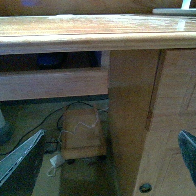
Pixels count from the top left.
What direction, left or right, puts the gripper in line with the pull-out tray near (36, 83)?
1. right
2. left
2. left
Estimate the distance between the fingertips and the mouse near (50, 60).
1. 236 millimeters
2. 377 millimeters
1. 236 millimeters
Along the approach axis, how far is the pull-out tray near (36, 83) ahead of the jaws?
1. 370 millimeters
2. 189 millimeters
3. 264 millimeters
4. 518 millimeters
2. 189 millimeters
